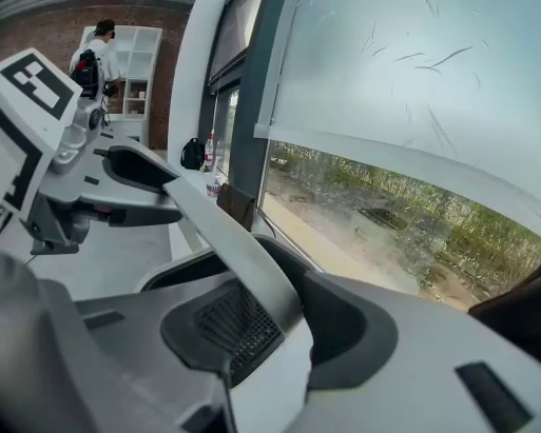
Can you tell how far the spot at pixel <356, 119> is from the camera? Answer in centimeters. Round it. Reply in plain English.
The range from the camera to the spot at pixel <356, 119> is 27 centimeters.

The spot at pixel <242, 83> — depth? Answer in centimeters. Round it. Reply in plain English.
The spot at pixel <242, 83> appears at a camera distance of 43 centimeters.

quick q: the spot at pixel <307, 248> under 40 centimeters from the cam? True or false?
False

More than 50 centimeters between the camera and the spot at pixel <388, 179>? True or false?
False

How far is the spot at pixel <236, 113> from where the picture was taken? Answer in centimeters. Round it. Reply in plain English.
The distance between the lens and the spot at pixel <236, 113> is 48 centimeters.

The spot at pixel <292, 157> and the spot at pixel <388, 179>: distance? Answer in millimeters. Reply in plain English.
The real-world distance between the spot at pixel <292, 157> and the spot at pixel <388, 179> is approximately 297 millimeters.

